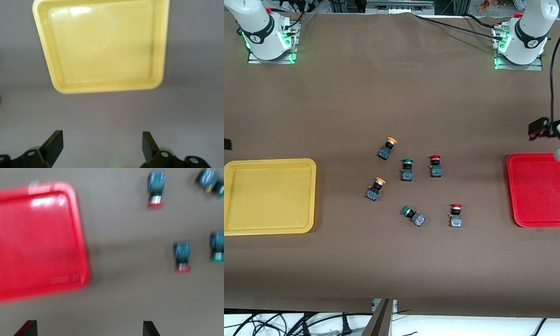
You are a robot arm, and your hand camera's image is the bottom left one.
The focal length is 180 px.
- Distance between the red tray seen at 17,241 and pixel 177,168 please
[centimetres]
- 43.7 centimetres.
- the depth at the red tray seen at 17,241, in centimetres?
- 44.0 centimetres.
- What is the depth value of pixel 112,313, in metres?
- 0.520 metres.
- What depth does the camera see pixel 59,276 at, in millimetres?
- 474 millimetres.
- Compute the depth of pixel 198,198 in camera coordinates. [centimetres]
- 47.3 centimetres.
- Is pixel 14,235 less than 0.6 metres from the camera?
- Yes.
